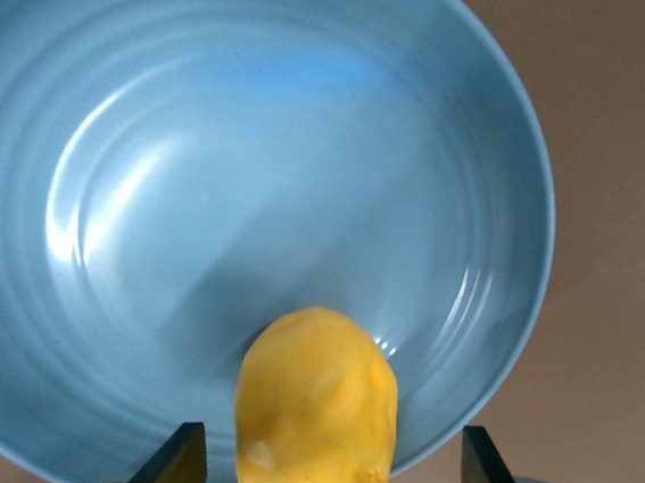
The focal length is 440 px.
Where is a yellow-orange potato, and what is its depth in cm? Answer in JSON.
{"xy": [319, 426], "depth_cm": 12.7}
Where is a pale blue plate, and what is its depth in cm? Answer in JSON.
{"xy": [489, 171], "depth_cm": 14.8}
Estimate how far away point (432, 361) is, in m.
0.182
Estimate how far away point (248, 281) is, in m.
0.157
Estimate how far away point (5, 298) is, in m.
0.138
